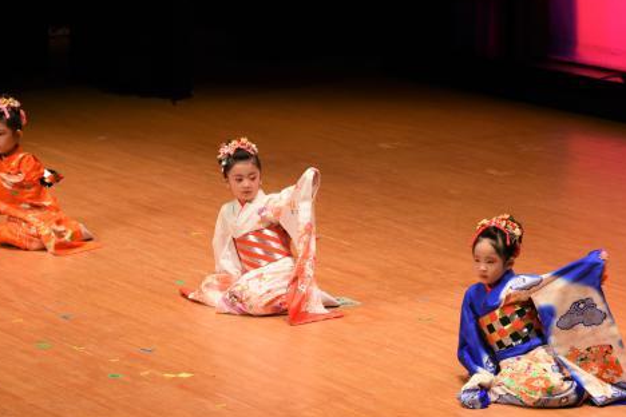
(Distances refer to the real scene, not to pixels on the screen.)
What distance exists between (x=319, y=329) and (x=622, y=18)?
23.6ft

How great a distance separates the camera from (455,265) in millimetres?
10444

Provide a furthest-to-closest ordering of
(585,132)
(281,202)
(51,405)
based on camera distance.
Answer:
(585,132), (281,202), (51,405)

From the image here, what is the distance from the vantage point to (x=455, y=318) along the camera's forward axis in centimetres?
929

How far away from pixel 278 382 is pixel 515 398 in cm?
82

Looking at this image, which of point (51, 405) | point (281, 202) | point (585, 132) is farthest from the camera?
point (585, 132)

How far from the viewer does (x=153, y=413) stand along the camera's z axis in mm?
7734

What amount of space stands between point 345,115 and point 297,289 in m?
6.84

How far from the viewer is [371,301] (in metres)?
9.62

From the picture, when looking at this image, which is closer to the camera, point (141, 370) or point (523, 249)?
point (141, 370)

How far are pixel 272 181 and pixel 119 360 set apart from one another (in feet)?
14.7

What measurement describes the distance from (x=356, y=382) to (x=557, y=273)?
828 millimetres

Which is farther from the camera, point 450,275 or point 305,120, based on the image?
point 305,120

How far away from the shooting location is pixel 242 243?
30.9 ft

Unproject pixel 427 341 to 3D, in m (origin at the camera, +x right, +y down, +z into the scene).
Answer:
(0.41, 0.48, 8.87)

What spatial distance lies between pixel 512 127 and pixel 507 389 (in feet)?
25.5

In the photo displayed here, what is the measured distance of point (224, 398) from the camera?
7.95 metres

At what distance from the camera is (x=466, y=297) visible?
26.3 feet

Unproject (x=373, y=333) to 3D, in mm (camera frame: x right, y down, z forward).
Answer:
(220, 453, 9003)

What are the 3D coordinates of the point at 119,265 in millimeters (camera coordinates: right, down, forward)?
(-799, 235, 10282)

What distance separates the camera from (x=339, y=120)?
1560cm

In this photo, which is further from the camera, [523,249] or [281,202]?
[523,249]

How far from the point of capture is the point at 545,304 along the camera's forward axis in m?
7.81
